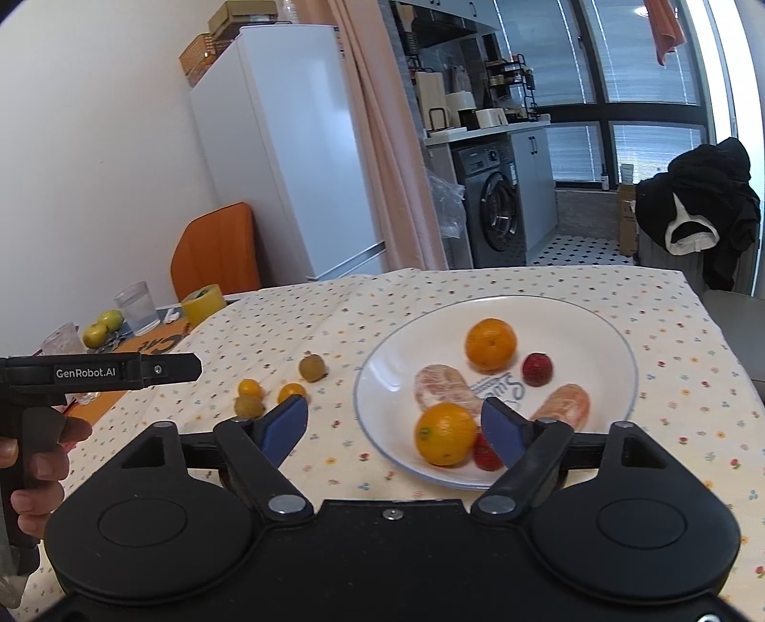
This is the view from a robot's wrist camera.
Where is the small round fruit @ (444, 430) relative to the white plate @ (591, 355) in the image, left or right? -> left
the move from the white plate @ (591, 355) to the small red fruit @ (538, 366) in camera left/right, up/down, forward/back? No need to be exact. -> 44mm left / 7mm down / 6mm forward
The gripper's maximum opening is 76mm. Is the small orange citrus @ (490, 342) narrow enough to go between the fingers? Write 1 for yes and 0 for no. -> 1
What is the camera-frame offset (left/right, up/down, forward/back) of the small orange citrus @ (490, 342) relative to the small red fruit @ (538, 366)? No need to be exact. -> 33mm left / 17mm up / 19mm forward
